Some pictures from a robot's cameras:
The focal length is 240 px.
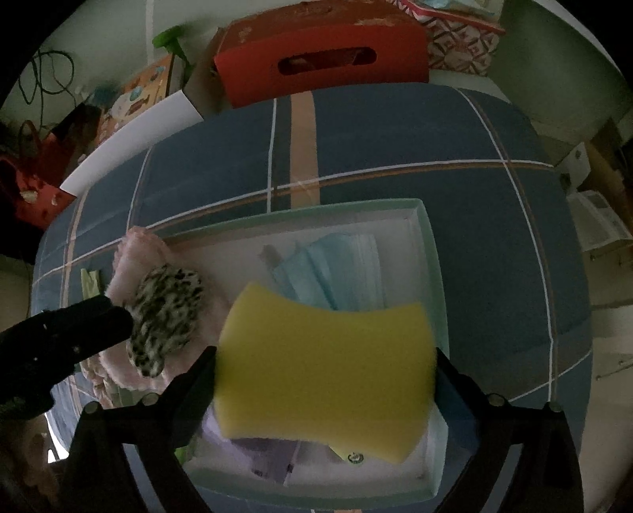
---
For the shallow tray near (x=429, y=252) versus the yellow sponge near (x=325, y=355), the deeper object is the shallow tray.
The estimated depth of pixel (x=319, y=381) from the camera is nine centimetres.
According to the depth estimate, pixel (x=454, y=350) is sixteen centimetres from the camera.
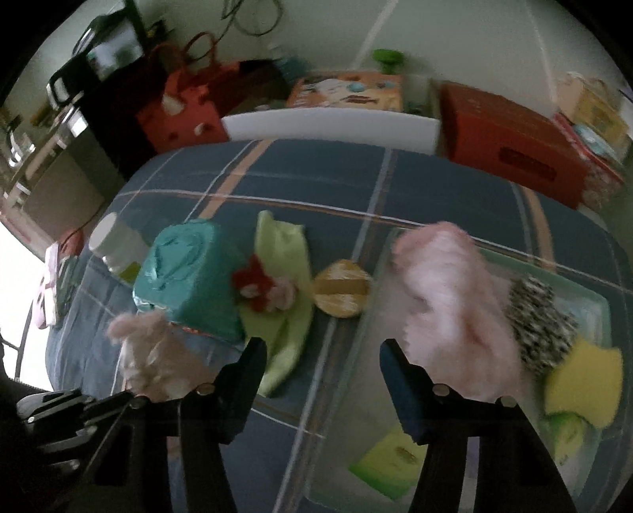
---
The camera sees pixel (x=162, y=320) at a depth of eleven centimetres.
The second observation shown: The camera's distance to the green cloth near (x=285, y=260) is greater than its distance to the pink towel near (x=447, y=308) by eleven centimetres.
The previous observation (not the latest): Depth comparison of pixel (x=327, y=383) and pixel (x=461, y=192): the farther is pixel (x=461, y=192).
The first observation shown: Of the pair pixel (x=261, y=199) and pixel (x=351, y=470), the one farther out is pixel (x=261, y=199).
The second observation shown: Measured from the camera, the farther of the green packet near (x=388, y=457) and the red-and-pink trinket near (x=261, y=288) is the red-and-pink trinket.
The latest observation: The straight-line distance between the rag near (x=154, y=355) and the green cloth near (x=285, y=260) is fifteen centimetres.
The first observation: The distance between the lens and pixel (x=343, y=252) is sixteen centimetres.
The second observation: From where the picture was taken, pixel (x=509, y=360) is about twelve centimetres away.
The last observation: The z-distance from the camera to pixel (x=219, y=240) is sixteen centimetres.
